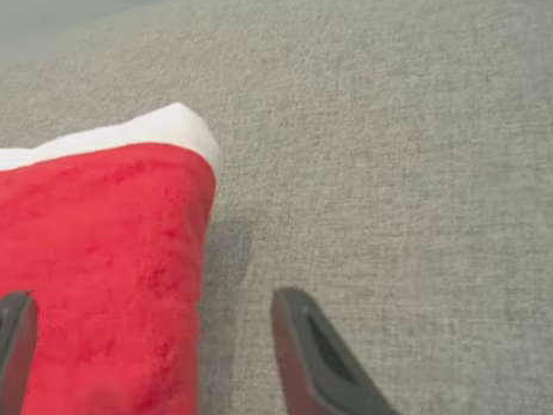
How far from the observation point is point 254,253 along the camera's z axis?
0.174 meters

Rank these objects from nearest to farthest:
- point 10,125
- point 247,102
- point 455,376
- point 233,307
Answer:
1. point 455,376
2. point 233,307
3. point 247,102
4. point 10,125

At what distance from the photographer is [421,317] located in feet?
0.489

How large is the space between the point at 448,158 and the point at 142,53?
0.541ft

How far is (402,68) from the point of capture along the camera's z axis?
0.221 meters

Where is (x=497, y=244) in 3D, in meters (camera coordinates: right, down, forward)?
(0.052, 0.009, 0.160)

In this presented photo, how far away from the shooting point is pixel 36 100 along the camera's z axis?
283mm

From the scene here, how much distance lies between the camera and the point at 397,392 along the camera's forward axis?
137mm

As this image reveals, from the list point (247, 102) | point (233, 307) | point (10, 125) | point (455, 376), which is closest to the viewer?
point (455, 376)

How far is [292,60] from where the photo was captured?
244 millimetres

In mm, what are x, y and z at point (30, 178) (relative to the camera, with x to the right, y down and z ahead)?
(-64, -8, 149)

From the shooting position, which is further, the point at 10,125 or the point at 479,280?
the point at 10,125

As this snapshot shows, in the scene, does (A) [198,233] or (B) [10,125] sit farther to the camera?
(B) [10,125]

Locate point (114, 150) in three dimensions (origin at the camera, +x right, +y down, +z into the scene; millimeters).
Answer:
(-41, -15, 150)

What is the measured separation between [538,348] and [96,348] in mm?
94

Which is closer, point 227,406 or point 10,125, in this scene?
point 227,406

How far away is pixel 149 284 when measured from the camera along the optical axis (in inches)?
4.93

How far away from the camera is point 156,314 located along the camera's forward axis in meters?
0.122

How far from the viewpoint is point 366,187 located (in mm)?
183

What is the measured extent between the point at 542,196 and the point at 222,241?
83mm

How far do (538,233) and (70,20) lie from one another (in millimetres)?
644

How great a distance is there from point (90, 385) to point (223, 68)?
170 millimetres

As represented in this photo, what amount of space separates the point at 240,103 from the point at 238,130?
16 millimetres
